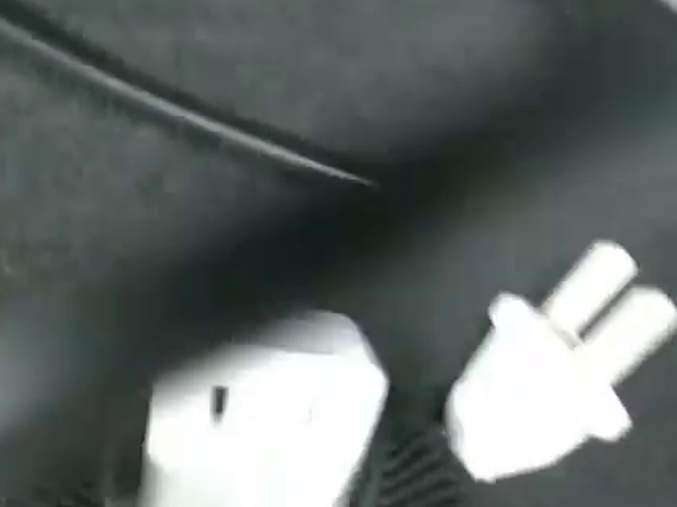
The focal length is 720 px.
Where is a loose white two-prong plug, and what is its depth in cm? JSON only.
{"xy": [547, 382], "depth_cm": 11.4}
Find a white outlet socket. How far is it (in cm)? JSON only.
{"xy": [258, 447], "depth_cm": 10.9}
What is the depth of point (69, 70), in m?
0.09
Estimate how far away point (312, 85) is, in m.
0.09
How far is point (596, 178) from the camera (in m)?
0.10
